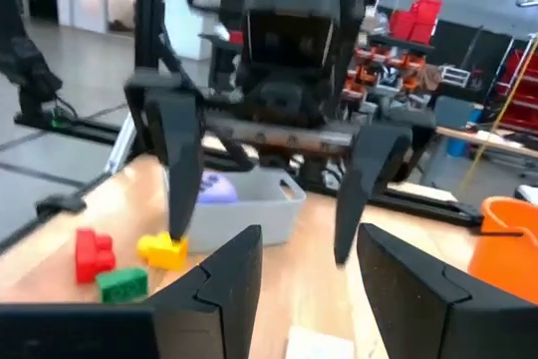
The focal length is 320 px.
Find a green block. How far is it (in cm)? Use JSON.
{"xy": [122, 283], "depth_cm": 33.3}
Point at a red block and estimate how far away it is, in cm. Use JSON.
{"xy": [95, 260], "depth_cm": 35.1}
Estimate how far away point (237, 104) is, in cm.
19.4
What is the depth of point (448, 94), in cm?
203.2
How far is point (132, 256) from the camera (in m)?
0.41
